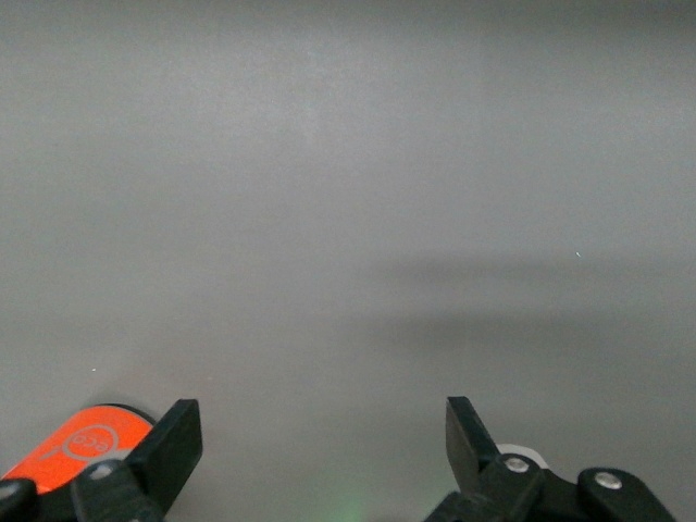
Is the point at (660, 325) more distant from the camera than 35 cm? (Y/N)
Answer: Y
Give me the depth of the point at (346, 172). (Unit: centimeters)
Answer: approximately 54.7 cm
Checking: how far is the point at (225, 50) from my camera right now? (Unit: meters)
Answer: approximately 0.522 m
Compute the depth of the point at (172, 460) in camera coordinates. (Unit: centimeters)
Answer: approximately 12.8 cm
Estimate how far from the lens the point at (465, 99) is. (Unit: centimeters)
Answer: approximately 51.5 cm
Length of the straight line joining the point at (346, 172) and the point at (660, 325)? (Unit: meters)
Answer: approximately 0.470 m
